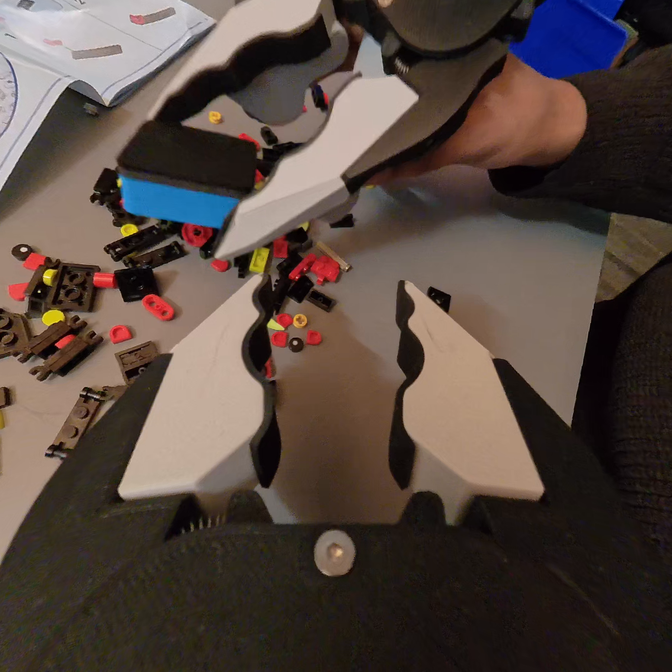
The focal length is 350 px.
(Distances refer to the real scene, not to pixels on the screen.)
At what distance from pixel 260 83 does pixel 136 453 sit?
17.4cm

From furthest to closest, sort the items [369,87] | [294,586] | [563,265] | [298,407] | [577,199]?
[563,265] > [577,199] > [298,407] > [369,87] > [294,586]

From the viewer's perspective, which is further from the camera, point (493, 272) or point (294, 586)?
point (493, 272)

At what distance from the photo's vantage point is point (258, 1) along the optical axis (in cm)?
13.8

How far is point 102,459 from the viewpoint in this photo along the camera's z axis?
2.71 inches

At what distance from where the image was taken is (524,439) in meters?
0.072

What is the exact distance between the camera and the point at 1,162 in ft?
0.545

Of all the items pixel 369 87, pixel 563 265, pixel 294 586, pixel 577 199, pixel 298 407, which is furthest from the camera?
pixel 563 265

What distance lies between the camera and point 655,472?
17.0cm

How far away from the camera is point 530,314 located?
0.822 feet

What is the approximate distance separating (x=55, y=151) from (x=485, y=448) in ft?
0.837

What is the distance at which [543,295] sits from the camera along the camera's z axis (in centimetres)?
26.2

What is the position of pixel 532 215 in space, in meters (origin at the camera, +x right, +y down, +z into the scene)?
(0.172, -0.106, 0.296)

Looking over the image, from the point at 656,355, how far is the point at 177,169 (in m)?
0.270

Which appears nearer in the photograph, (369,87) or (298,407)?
(369,87)

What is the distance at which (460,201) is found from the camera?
274 millimetres

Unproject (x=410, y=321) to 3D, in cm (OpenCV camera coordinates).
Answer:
(2.3, -0.5, 10.6)

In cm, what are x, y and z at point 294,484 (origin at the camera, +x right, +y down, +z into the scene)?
(-1.9, 6.8, 16.7)

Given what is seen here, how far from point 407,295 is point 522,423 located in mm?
59

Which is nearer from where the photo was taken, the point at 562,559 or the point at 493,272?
the point at 562,559

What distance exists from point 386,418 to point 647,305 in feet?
0.644

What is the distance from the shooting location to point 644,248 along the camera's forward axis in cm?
165.3
